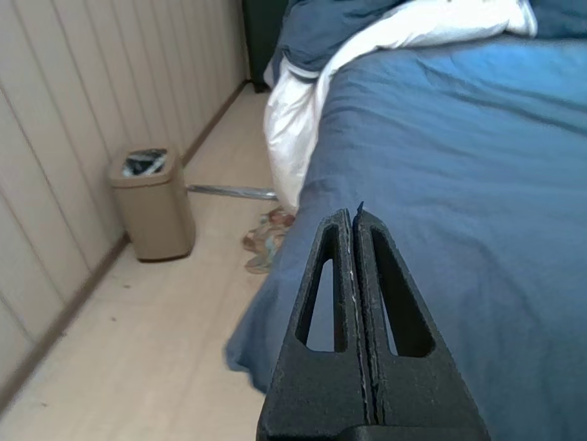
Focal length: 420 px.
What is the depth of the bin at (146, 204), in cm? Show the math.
Real size ≈ 15.6 cm
Opposite edges: (120, 210), (187, 195)
Size in pixels = sqrt((187 - 120)^2 + (210 - 195)^2) = 69 px
Distance = focal length * real size / size in pixels = 420 * 15.6 / 69 = 95.0 cm
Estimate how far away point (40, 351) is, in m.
0.844
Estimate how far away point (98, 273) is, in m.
1.005
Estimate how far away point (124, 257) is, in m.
1.069
